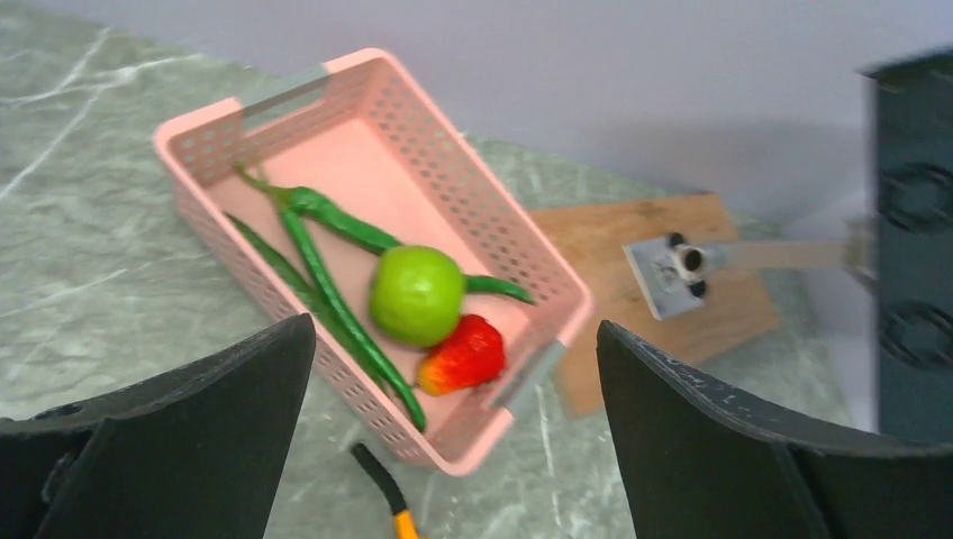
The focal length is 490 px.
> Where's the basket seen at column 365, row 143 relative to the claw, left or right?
left
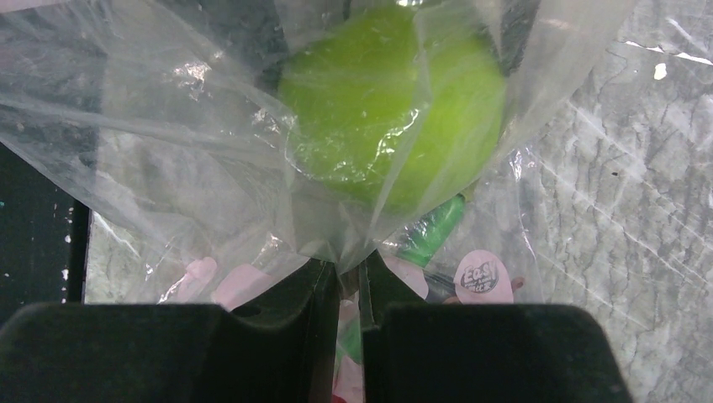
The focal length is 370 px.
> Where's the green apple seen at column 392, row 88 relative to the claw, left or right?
right
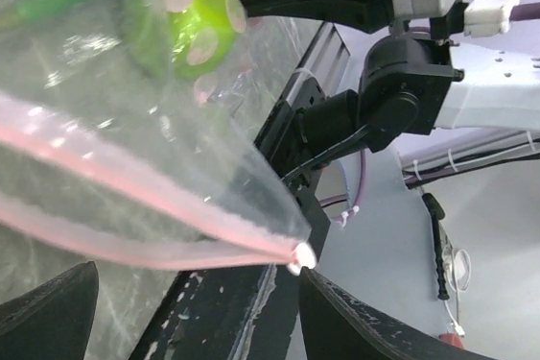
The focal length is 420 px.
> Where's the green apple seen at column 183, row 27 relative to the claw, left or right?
left
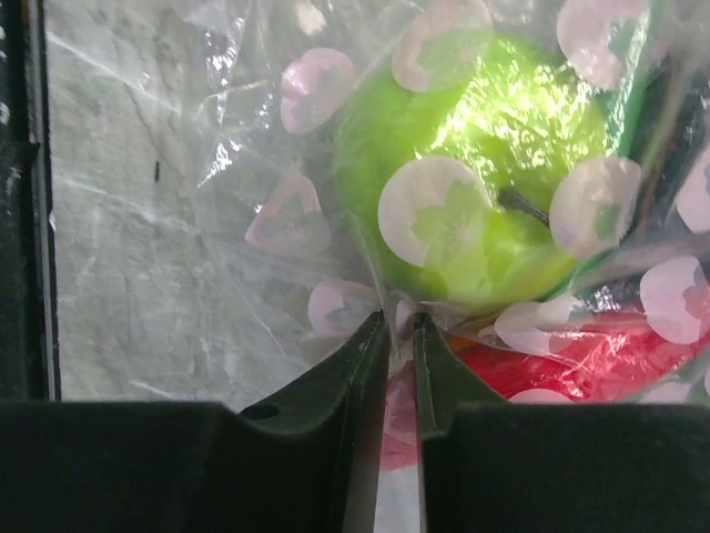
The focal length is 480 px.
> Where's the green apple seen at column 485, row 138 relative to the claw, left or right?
right
